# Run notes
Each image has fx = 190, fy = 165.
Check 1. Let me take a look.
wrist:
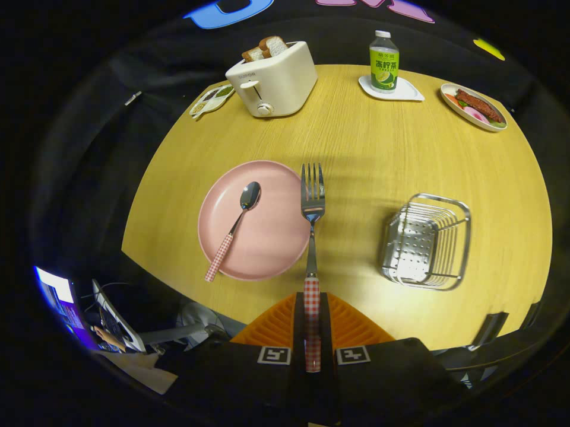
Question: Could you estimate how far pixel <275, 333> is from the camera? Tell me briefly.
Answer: Measured from the camera, pixel <275, 333> is 81 mm away.

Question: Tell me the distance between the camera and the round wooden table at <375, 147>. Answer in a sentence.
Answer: From where the picture was taken, the round wooden table at <375, 147> is about 285 mm away.

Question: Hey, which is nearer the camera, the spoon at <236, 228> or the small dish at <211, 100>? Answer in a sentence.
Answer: Looking at the spoon at <236, 228> and the small dish at <211, 100>, the camera sits closer to the spoon.

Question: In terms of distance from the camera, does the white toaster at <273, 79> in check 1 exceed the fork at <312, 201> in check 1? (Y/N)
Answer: Y

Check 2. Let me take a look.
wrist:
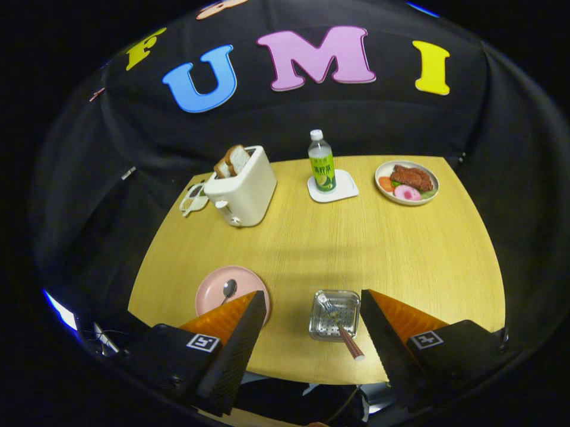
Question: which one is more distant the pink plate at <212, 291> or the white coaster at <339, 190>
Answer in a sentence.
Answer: Of the pair the pink plate at <212, 291> and the white coaster at <339, 190>, the one farther out is the white coaster.

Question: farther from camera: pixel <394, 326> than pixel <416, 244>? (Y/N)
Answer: N

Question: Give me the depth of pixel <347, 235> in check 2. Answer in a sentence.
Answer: Pixel <347, 235> in check 2 lies at roughly 439 mm from the camera.

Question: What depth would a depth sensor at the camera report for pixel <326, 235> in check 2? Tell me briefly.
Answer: Pixel <326, 235> in check 2 sits 456 mm from the camera.

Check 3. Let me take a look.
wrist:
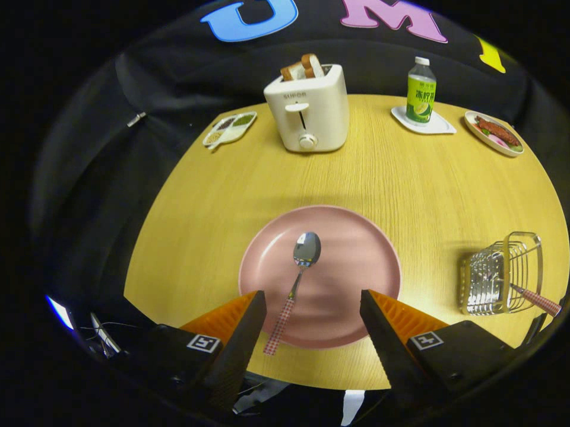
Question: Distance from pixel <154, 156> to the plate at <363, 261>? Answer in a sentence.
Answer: The estimated distance from pixel <154, 156> to the plate at <363, 261> is 934 mm.

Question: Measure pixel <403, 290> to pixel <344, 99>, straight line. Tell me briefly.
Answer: The 3D distance between pixel <403, 290> and pixel <344, 99> comes to 364 mm.

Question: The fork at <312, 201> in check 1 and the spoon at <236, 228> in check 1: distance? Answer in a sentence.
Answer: The direct distance between the fork at <312, 201> in check 1 and the spoon at <236, 228> in check 1 works out to 156 mm.

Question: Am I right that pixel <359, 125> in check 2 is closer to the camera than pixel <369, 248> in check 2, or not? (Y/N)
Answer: N

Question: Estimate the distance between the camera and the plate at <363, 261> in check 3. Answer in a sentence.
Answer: The depth of the plate at <363, 261> in check 3 is 215 mm.

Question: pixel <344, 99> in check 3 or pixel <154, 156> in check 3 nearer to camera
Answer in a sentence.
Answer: Comparing pixel <344, 99> in check 3 with pixel <154, 156> in check 3, the nearer to the camera is pixel <344, 99> in check 3.

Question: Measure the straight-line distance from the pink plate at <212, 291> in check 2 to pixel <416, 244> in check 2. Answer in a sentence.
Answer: A straight line from the pink plate at <212, 291> in check 2 to pixel <416, 244> in check 2 would be 498 mm long.

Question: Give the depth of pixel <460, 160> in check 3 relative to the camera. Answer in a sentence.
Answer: In camera coordinates, pixel <460, 160> in check 3 has a depth of 244 mm.

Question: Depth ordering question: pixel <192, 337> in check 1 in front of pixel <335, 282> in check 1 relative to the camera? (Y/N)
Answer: N

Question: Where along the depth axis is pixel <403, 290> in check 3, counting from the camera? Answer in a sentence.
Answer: From where the picture was taken, pixel <403, 290> in check 3 is about 181 mm away.

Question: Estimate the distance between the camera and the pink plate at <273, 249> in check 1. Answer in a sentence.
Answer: The z-distance from the camera to the pink plate at <273, 249> in check 1 is 275 mm.

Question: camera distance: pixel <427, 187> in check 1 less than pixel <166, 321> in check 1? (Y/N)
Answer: Y

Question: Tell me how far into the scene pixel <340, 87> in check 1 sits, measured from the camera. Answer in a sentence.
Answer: The distance from the camera to pixel <340, 87> in check 1 is 364 mm.

